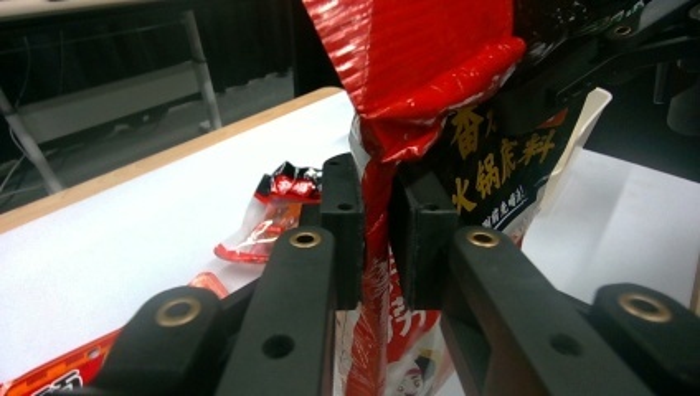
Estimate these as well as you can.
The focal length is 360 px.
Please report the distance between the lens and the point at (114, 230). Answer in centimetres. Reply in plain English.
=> It's about 35 centimetres away.
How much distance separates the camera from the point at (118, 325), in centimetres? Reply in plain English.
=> It's 27 centimetres away.
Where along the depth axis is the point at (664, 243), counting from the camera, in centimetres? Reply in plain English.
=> Roughly 33 centimetres.
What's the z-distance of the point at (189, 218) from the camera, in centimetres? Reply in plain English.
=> Looks like 36 centimetres.
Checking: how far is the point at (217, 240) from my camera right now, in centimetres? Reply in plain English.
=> Its depth is about 34 centimetres.
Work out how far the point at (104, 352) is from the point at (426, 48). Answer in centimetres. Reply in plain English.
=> roughly 28 centimetres
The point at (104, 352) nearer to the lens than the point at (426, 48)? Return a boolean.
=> false
